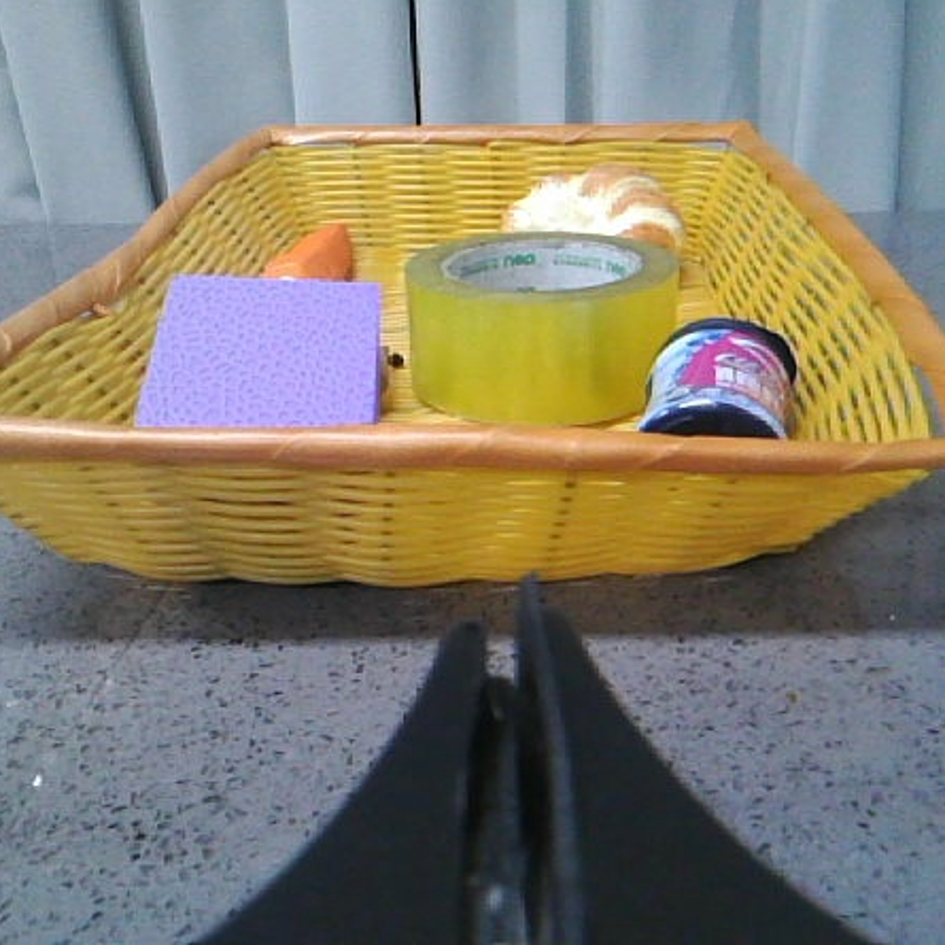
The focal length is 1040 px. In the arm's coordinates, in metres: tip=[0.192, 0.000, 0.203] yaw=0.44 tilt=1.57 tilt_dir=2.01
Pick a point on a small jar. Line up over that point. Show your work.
Small jar: pixel (718, 379)
Where the gripper would land: below the image
Error right in the image: about 0.062 m
Error up in the image: about 0.195 m
Image right, in the arm's axes = (cos(yaw), sin(yaw)) = (cos(0.44), sin(0.44)) = (0.905, 0.426)
Image up, in the arm's axes = (-sin(yaw), cos(yaw)) = (-0.426, 0.905)
Move = error right * image right + error up * image up = 0.062 * (0.905, 0.426) + 0.195 * (-0.426, 0.905) = (-0.027, 0.203) m
Goal = tip + move = (0.192, 0.000) + (-0.027, 0.203) = (0.165, 0.203) m
Distance to move = sqrt((-0.027)^2 + 0.203^2) = 0.205 m
Lined up to begin with (within 0.02 m)? 0.205 >= 0.02, so no
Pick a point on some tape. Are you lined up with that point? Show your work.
Tape: pixel (542, 328)
Where the gripper would land: below the image
Error right in the image: about 0.013 m
Error up in the image: about 0.265 m
Image right, in the arm's axes = (cos(yaw), sin(yaw)) = (cos(0.44), sin(0.44)) = (0.905, 0.426)
Image up, in the arm's axes = (-sin(yaw), cos(yaw)) = (-0.426, 0.905)
Move = error right * image right + error up * image up = 0.013 * (0.905, 0.426) + 0.265 * (-0.426, 0.905) = (-0.101, 0.245) m
Goal = tip + move = (0.192, 0.000) + (-0.101, 0.245) = (0.091, 0.245) m
Distance to move = sqrt((-0.101)^2 + 0.245^2) = 0.265 m
Lined up (within 0.02 m)? 0.265 >= 0.02, so no
